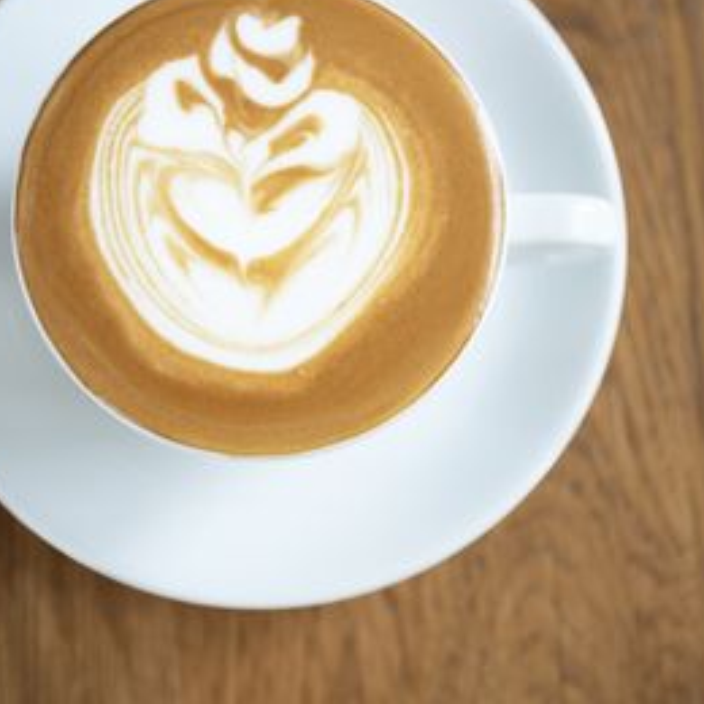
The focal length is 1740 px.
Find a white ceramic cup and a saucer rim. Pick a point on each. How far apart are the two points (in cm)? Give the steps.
White ceramic cup: at (518, 245), depth ≈ 34.7 cm
Saucer rim: at (597, 342), depth ≈ 36.8 cm
Gap across the image ≈ 2.8 cm
Depth gap = 36.8 − 34.7 = 2.1 cm
Straight-line distance = √(gap across the image² + depth gap²) = √(2.8² + 2.1²) = 3.5 cm
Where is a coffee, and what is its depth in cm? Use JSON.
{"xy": [258, 215], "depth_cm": 33.6}
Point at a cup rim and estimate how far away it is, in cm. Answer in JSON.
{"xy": [334, 442], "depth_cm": 33.3}
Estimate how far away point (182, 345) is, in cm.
33.3
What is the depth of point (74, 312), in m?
0.332
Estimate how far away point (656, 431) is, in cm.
39.9
